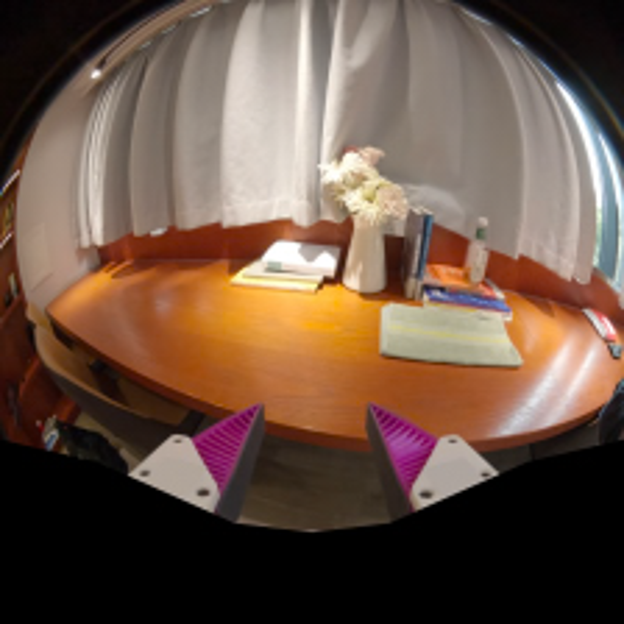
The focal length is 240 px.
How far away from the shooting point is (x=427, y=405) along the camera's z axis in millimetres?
351

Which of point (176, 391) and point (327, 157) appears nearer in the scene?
point (176, 391)

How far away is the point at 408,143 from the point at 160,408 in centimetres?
114.3

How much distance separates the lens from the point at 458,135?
0.493 meters

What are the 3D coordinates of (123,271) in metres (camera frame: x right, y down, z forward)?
(-0.987, -0.208, 0.973)

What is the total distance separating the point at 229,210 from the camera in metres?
0.661

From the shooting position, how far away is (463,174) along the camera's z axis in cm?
56.2

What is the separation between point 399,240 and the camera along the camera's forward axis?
72.9cm

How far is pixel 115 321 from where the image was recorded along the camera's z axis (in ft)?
1.909

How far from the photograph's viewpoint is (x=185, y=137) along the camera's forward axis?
577 mm

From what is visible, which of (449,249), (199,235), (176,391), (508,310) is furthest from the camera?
(199,235)

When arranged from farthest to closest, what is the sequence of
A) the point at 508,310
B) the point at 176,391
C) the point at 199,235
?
the point at 199,235, the point at 508,310, the point at 176,391

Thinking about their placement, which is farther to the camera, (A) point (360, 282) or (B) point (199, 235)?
(B) point (199, 235)

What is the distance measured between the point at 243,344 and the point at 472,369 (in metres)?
0.481

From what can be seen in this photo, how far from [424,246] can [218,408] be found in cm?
58.3

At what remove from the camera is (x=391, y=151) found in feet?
1.944

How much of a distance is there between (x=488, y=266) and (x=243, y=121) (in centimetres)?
93.2

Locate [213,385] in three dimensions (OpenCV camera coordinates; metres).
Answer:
(-0.180, 0.135, 0.401)

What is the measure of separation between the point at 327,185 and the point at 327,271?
0.808 ft

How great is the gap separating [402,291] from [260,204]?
509 millimetres

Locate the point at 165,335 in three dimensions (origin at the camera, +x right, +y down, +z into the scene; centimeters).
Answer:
(-36.4, 6.0, 52.4)

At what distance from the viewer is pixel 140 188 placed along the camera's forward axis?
702mm

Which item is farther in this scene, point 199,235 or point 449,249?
point 199,235
